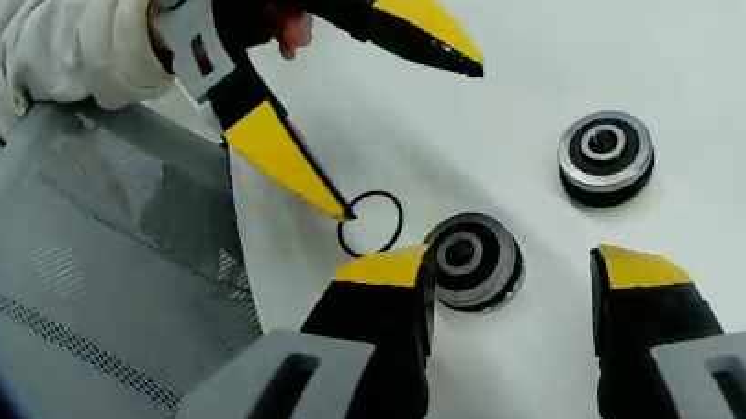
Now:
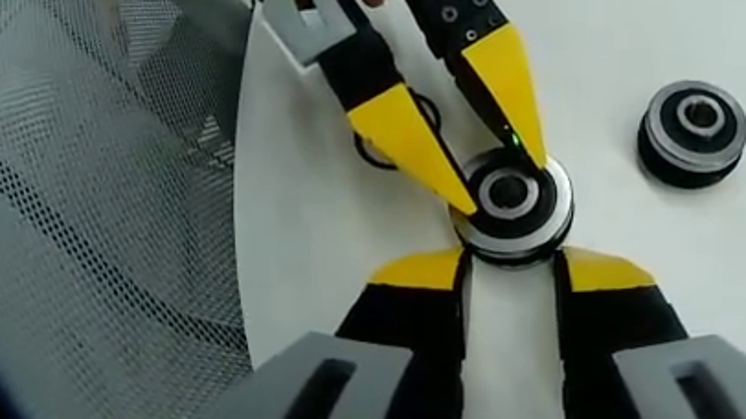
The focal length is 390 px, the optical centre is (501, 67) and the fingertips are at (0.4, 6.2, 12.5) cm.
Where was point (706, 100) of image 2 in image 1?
[605, 127]
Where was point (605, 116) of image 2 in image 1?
[530, 165]
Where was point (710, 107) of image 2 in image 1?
[610, 132]
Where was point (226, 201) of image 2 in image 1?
[256, 316]
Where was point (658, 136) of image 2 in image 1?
[572, 172]
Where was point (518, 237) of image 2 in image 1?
[472, 282]
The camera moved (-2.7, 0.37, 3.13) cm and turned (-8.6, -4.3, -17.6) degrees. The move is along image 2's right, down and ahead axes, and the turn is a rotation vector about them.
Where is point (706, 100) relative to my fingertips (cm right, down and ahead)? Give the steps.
Match in image 1: (605, 127)
Lens distortion: too large to triangulate
Depth: about 13.5 cm
Right of the camera: about 7.9 cm
Down from the camera: about 1.3 cm
Offset = (right, down, depth) - fingertips = (7.9, 1.3, 13.5) - (0.4, 6.2, 12.5) = (7.5, -4.9, 1.0) cm
Would closing now pinch that exact spot? no
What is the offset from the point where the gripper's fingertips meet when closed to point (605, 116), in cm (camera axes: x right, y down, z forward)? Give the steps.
Match in image 1: (530, 165)
Lens distortion: small
Corrected for the turn = (530, 165) rotated by (8.6, 4.3, 17.6) degrees = (536, 114)
Parallax in x = 536 - 605 = -69 px
Pixels from centre = 536 - 501 = 35 px
Depth = (focal length * move right - pixels from centre * move ahead) / parallax = (390 * (-2.7) - 35 * 3.13) / (-69) = (-1053 - 109.55) / (-69) = -1162.55 / (-69) = 16.8 cm
Right of the camera = (x - centre x) * depth / focal length = (605 - 501) * 16.8 / 390 = 4.5 cm
Down from the camera = (y - centre y) * depth / focal length = (116 - 67) * 16.8 / 390 = 2.1 cm
Offset = (right, down, depth) - fingertips = (4.5, 2.1, 16.8) - (0.4, 6.2, 12.5) = (4.1, -4.1, 4.3) cm
Would closing now pinch that exact spot? no
